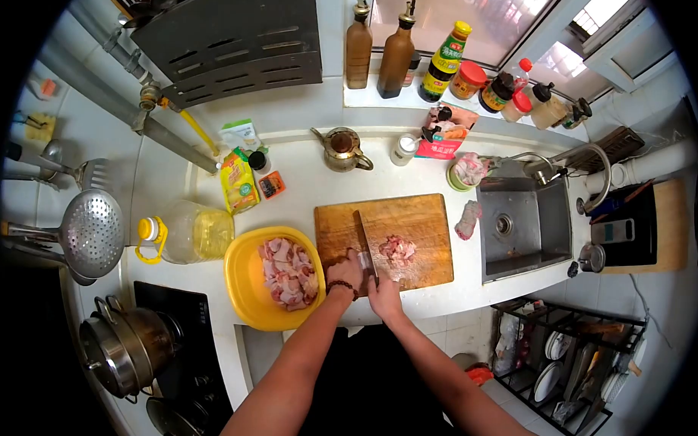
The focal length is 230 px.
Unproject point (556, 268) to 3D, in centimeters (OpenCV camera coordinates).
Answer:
(90.3, 22.6, 70.1)

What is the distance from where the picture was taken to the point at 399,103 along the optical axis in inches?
22.38

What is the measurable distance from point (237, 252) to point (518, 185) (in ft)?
3.726

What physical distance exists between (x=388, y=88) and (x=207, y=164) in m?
0.583

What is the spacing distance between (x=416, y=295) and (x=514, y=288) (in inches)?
15.87

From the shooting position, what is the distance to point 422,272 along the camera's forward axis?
651 millimetres

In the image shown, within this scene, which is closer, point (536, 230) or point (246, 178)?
point (246, 178)

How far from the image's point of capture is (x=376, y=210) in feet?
2.185

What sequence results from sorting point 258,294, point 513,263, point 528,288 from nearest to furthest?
1. point 258,294
2. point 528,288
3. point 513,263

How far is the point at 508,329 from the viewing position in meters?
1.114

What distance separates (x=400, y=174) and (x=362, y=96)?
262 mm

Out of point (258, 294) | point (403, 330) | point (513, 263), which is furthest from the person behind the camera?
point (513, 263)

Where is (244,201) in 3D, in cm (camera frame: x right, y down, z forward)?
(-30.8, -4.9, 64.1)

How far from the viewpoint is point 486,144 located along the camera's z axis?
2.305ft

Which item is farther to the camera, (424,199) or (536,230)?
(536,230)

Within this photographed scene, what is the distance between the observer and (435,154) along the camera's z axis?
670mm

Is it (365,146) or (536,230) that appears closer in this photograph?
(365,146)

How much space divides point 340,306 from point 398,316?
0.129 meters

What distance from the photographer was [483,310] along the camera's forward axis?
1376 mm

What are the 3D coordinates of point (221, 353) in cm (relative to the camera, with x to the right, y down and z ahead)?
(-45.1, 47.6, 62.9)

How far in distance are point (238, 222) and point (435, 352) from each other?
25.35 inches

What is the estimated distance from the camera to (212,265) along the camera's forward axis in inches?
25.79

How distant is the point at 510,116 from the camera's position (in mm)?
545
